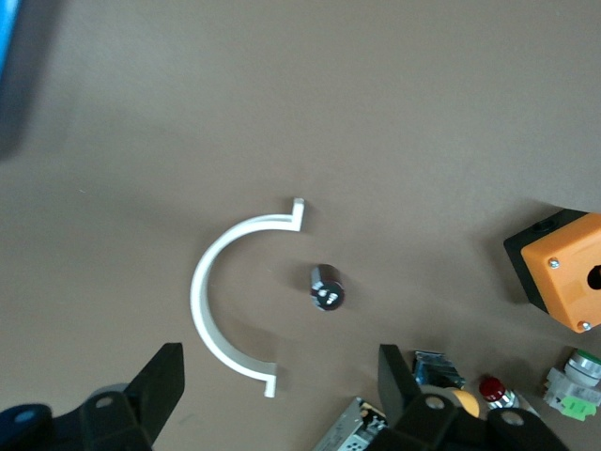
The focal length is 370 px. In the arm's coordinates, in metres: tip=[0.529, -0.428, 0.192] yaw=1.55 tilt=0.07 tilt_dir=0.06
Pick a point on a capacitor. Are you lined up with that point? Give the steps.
Capacitor: pixel (326, 286)
Spot straight below the gripper: (291, 262)
Gap right in the image ≈ 0.030 m
Gap up in the image ≈ -0.008 m
Image right, in the arm's axes = (cos(yaw), sin(yaw)) = (cos(1.55), sin(1.55)) = (0.021, 1.000)
Image up, in the arm's axes = (-sin(yaw), cos(yaw)) = (-1.000, 0.021)
Move = gap right × image right + gap up × image up = 0.030 × (0.021, 1.000) + (-0.008) × (-1.000, 0.021) = (0.009, 0.030) m
Goal = tip + move = (0.529, -0.428) + (0.009, 0.030) = (0.538, -0.398) m
Distance to move = √(0.009² + 0.030²) = 0.031 m
Lined up (within 0.02 m)? 0.031 ≥ 0.02, so no
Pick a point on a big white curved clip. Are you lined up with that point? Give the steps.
Big white curved clip: pixel (240, 362)
Spot straight below the gripper: (291, 262)
Gap right in the image ≈ -0.051 m
Gap up in the image ≈ -0.096 m
Image right, in the arm's axes = (cos(yaw), sin(yaw)) = (cos(1.55), sin(1.55)) = (0.021, 1.000)
Image up, in the arm's axes = (-sin(yaw), cos(yaw)) = (-1.000, 0.021)
Move = gap right × image right + gap up × image up = -0.051 × (0.021, 1.000) + (-0.096) × (-1.000, 0.021) = (0.095, -0.053) m
Goal = tip + move = (0.529, -0.428) + (0.095, -0.053) = (0.624, -0.481) m
Distance to move = √(0.095² + (-0.053)²) = 0.109 m
Lined up (within 0.02 m)? 0.109 ≥ 0.02, so no
